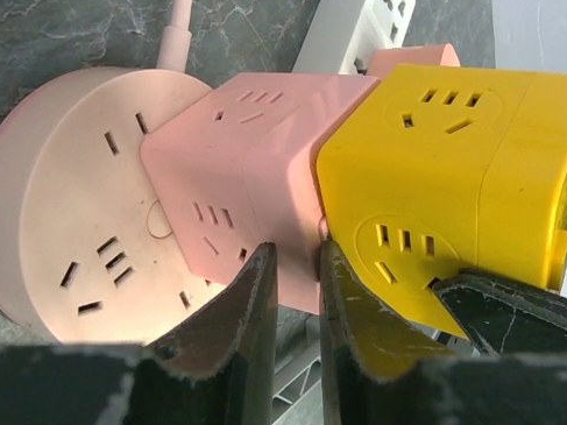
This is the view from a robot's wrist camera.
Between point (320, 160) and point (344, 56), the object deeper in the scene is point (344, 56).
The camera is separated from point (446, 72) by 14.4 cm.
Point (127, 174) and point (335, 222) differ in depth, and the closer of them is point (335, 222).
Of point (354, 1) and point (112, 73), the more remote from the camera is point (354, 1).
The distance of point (335, 222) from point (127, 174) is about 7.0 cm.
